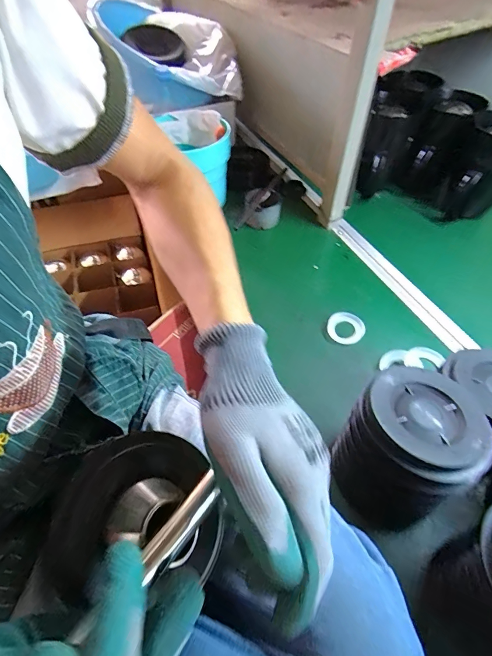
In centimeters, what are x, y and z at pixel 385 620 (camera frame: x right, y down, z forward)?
(10.0, 21.0, 26.6)

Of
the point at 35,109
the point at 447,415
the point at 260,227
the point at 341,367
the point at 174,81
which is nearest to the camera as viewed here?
the point at 35,109

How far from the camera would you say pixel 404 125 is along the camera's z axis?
71.1 cm

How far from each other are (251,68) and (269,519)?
113.7cm

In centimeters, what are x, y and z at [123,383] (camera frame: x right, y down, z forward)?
(-14.5, 6.6, 41.5)

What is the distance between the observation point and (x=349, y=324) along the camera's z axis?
0.59 m

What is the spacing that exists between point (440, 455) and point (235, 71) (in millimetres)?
908

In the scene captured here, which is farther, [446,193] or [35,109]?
[446,193]

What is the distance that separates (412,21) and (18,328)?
2.847 ft

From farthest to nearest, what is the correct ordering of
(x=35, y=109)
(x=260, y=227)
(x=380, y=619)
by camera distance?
(x=260, y=227) → (x=380, y=619) → (x=35, y=109)

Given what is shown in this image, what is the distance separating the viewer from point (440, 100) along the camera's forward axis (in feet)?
2.55

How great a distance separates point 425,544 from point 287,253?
1.679 feet

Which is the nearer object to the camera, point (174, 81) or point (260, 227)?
point (260, 227)

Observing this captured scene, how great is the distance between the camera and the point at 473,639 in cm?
36.3

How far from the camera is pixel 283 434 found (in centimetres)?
22.0

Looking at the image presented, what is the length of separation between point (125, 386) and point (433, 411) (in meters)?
0.34

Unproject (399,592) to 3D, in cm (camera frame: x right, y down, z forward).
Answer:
(12.2, 21.0, 29.3)

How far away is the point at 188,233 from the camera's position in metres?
0.29

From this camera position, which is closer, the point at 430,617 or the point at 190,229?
the point at 190,229

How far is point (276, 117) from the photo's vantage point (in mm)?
896

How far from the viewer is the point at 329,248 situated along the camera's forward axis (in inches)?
28.05

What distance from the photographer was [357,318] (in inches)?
23.44

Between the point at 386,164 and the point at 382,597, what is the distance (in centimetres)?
80.3
